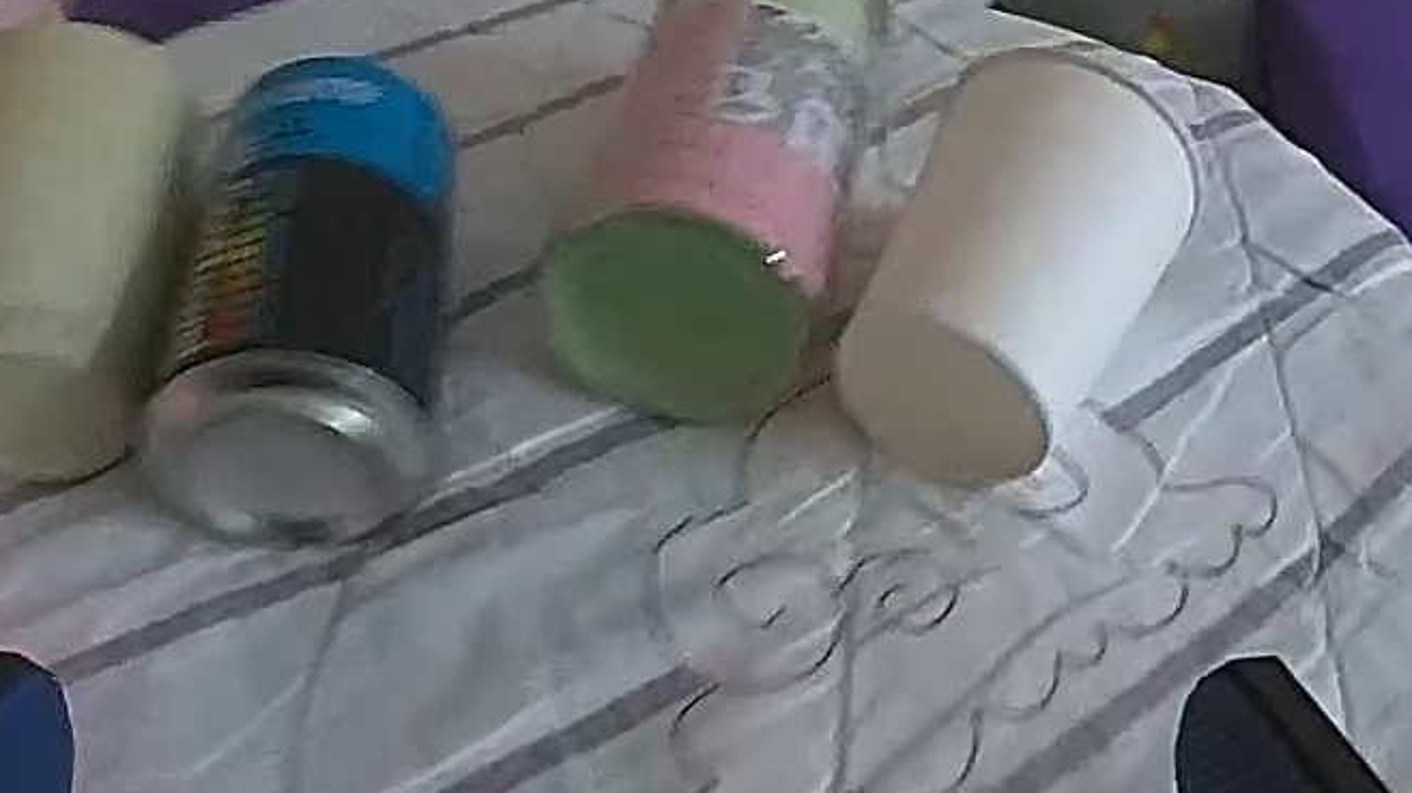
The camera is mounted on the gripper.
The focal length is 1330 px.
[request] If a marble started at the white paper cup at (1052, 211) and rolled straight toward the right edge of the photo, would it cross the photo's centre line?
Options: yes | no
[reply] no
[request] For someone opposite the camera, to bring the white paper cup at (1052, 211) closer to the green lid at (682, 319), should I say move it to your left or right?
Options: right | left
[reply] right
